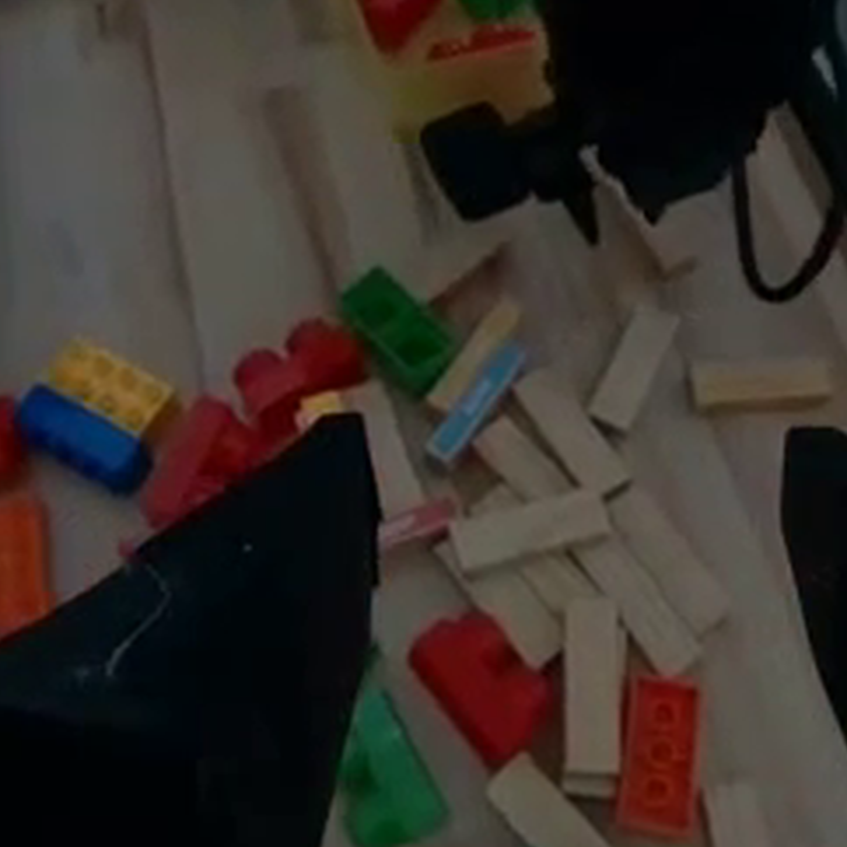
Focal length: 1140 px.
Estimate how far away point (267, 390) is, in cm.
57.9
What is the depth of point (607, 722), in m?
0.502
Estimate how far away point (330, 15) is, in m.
0.754
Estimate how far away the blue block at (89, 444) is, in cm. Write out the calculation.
Actual size ~ 7.3 cm
Edge pixels: (19, 403), (146, 477)
Size in the image = sqrt((146 - 19)**2 + (477 - 403)**2) = 147 px
Depth = focal length * actual size / size in the image = 1140 * 7.3 / 147 = 56.6 cm
